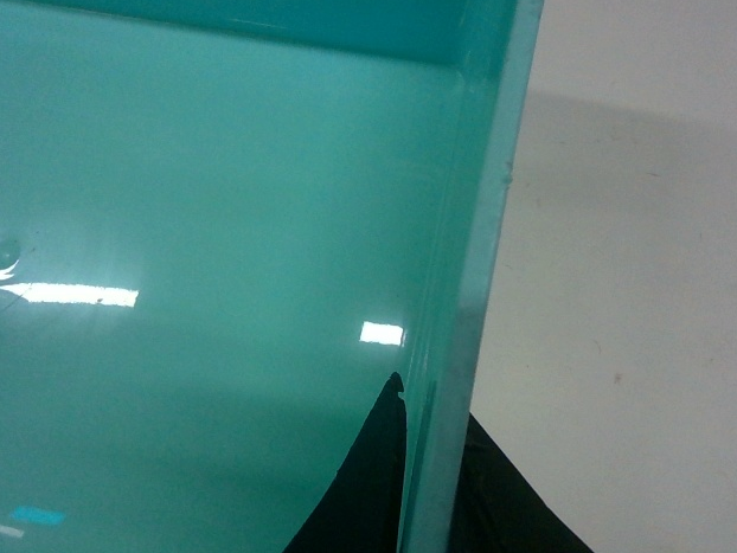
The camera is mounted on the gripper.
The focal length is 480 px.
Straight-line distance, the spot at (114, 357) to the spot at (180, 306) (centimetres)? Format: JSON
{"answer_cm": 2.8}
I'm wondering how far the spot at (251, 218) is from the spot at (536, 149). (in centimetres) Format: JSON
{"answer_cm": 11.0}
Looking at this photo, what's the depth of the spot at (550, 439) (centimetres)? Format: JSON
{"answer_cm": 14.9}
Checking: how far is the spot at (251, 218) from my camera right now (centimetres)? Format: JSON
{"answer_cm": 17.4}
